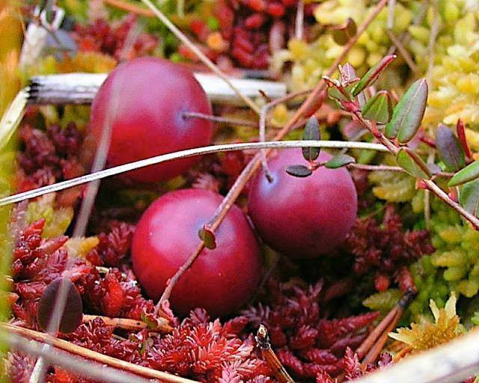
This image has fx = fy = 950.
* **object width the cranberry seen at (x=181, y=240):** 0.5 inches
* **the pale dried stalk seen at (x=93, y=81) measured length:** 1.2 inches
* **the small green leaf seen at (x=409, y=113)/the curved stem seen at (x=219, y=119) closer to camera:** the small green leaf
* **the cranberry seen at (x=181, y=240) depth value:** 3.6 inches
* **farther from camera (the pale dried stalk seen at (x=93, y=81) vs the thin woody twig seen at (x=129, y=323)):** the pale dried stalk
